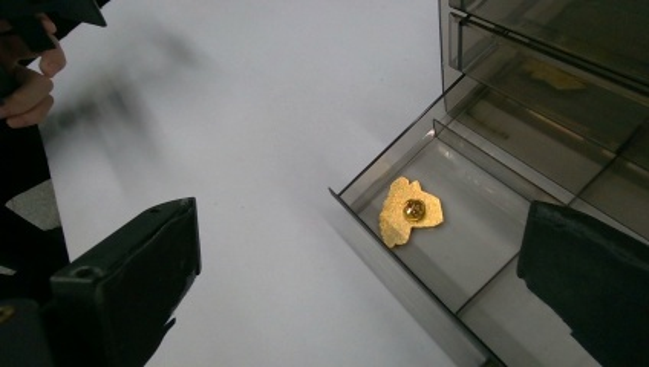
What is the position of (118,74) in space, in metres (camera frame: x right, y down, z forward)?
(-0.221, -0.118, 0.355)

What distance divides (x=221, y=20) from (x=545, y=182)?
1.037 ft

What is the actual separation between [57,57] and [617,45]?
0.37m

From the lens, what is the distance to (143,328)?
6.3 centimetres

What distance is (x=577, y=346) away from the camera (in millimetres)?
130

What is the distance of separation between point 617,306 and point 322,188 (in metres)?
0.15

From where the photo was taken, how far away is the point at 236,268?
19.9 centimetres

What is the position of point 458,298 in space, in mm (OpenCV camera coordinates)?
(61, 53, 152)

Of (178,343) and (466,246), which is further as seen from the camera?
(178,343)

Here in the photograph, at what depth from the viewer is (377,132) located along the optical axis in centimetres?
20.7

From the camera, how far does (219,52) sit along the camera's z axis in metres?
0.31

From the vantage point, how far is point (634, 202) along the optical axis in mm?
143

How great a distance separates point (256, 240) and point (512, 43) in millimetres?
163

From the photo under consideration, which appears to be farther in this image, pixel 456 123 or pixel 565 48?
pixel 456 123

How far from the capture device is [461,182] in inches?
6.86

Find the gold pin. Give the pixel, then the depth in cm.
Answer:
(412, 211), 17.2 cm

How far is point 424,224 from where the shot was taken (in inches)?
6.67

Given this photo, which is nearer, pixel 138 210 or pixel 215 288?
pixel 215 288
